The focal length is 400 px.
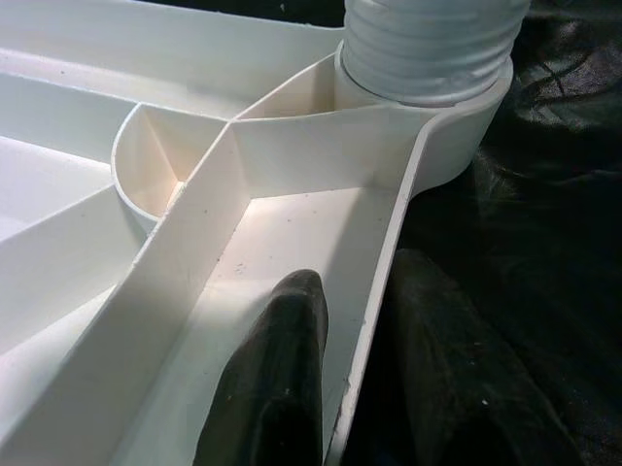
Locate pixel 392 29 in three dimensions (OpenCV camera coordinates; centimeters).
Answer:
(1.9, -5.0, 9.6)

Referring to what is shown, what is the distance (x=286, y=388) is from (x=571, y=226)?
10.8 centimetres

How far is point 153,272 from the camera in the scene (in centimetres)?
9.8

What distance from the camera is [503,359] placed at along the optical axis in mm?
60

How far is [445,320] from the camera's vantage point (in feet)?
0.215

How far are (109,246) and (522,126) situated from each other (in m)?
0.150

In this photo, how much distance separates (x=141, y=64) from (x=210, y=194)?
0.106 m

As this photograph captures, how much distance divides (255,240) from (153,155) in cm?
4.4

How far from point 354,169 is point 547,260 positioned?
0.065m

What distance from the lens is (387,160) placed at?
127 mm

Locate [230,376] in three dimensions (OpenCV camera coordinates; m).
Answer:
(-0.014, 0.024, 0.065)

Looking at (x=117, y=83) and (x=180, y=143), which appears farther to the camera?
(x=117, y=83)

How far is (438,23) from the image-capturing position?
0.299 ft

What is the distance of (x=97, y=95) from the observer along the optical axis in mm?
135

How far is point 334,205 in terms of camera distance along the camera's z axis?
0.448 feet

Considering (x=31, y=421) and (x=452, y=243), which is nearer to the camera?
(x=31, y=421)

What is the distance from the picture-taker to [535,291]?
0.359 ft

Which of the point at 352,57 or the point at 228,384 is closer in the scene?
the point at 228,384

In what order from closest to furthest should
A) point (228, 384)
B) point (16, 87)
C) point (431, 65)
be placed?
point (228, 384) → point (431, 65) → point (16, 87)

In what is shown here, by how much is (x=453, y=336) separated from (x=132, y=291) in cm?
7.1

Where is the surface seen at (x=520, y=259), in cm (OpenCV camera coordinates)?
(6.1, 0.8, 11.7)

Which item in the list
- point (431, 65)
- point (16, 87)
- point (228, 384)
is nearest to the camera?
point (228, 384)

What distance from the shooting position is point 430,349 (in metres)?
0.063
